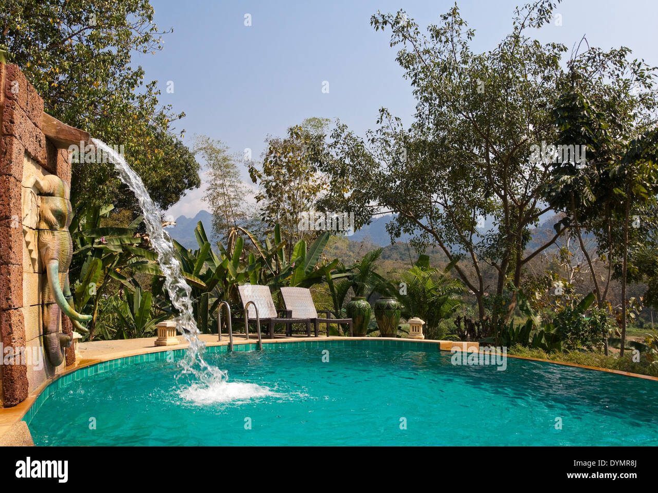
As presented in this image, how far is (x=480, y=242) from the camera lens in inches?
481

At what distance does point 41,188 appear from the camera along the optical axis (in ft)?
14.8

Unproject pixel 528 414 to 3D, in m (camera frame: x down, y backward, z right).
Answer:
(1.57, -4.47, 1.86)

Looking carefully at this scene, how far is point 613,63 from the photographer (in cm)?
1032

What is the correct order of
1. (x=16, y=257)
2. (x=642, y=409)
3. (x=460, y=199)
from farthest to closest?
(x=460, y=199)
(x=642, y=409)
(x=16, y=257)

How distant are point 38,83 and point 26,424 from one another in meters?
8.79

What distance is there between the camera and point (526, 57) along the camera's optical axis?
1063 cm

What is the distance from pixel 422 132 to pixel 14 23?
9607 mm

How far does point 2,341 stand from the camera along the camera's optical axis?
372 centimetres

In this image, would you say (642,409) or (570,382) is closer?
(642,409)

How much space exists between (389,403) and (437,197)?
28.6ft

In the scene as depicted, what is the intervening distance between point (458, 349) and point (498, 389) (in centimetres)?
284

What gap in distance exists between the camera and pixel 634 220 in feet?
33.2

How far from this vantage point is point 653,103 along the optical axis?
414 inches

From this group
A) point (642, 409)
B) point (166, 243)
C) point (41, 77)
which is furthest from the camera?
point (41, 77)

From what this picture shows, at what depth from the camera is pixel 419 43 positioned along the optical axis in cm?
1150

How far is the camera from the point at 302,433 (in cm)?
379

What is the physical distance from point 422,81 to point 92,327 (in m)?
9.01

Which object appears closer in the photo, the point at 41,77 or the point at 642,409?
the point at 642,409

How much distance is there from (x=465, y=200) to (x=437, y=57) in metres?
3.77

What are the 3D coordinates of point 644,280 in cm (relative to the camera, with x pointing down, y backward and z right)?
(85, -1217, 800)
